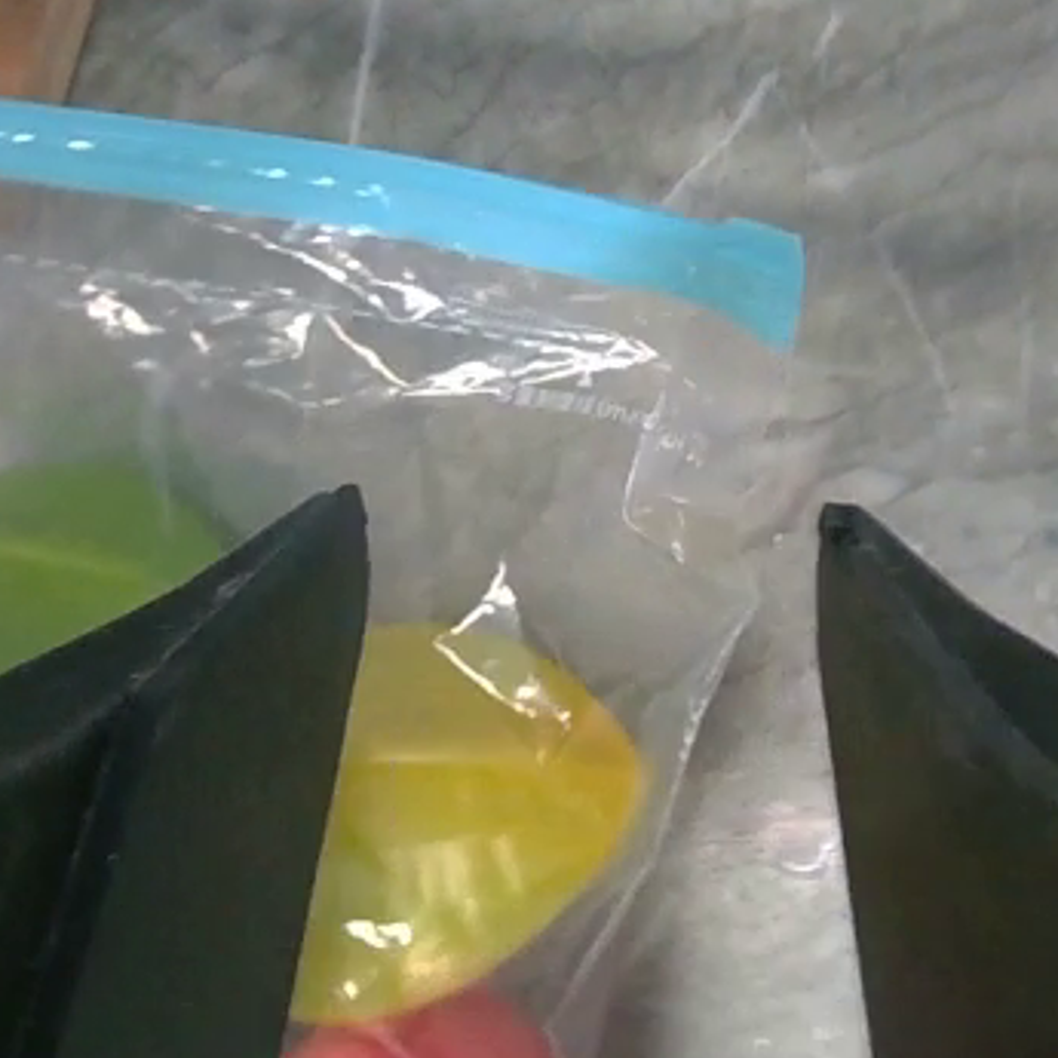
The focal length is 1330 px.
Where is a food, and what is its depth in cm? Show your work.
Location: (489, 801)
Opposite edges: (448, 994), (518, 645)
Apparent size = √((518 - 448)² + (994 - 645)²) = 356 px
Actual size ≈ 5.4 cm
Depth = focal length × actual size / apparent size = 1330 × 5.4 / 356 = 20.2 cm
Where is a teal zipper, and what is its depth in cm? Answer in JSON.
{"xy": [280, 179], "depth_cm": 21.0}
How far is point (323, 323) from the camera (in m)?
0.273
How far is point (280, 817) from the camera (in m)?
0.114
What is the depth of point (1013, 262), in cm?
22.7
